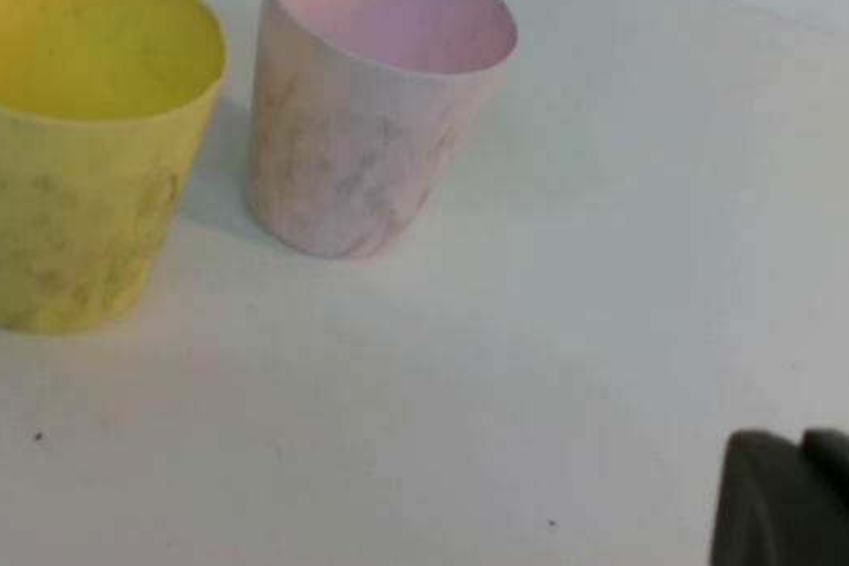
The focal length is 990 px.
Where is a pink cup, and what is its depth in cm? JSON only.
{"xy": [362, 94], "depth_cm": 31.2}
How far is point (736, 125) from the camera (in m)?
0.57
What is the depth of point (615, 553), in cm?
32.8
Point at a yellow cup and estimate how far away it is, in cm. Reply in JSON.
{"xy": [44, 136], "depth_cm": 24.4}
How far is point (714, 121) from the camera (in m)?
0.56
